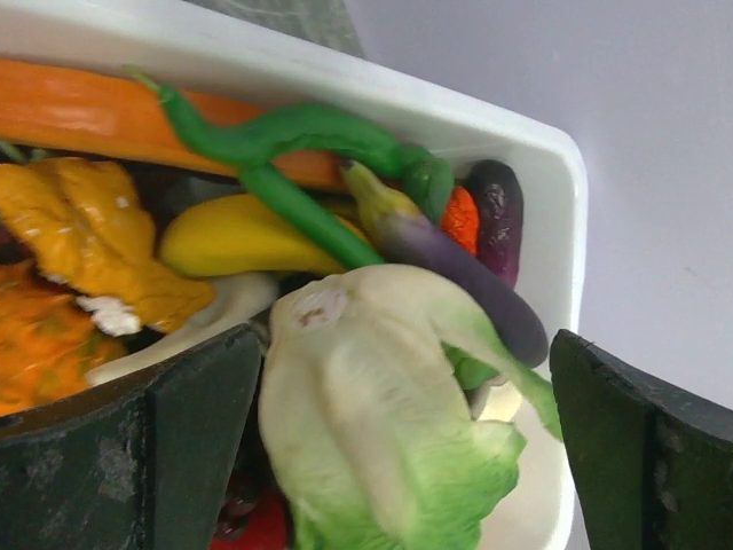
1. Which way, and how far, should the hand shift sideways to be centered on the spiky orange fruit?
1) right by 0.138 m 2) left by 0.138 m
2
2. What's the approach-axis offset to the spiky orange fruit from the fingertips?
0.011 m.
